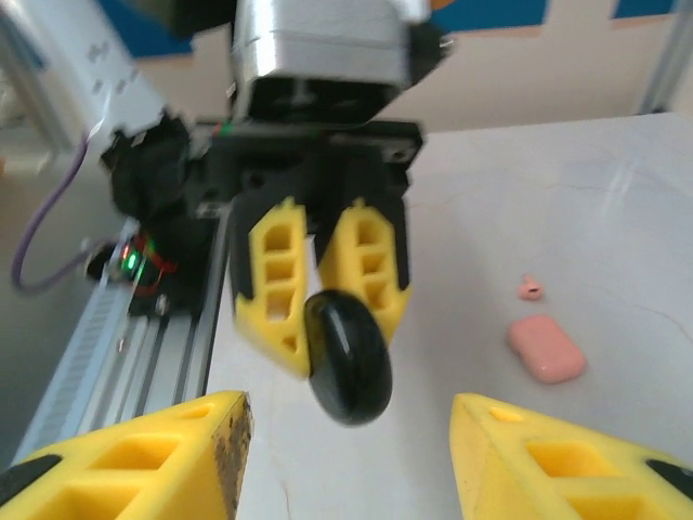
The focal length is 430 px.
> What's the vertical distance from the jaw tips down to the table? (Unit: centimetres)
21.8
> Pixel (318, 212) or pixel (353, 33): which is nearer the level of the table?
pixel (318, 212)
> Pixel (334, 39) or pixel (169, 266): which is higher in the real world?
pixel (334, 39)
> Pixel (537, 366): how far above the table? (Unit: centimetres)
1.5
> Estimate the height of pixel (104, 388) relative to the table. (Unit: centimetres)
0.0
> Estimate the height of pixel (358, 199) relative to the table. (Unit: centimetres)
21.3
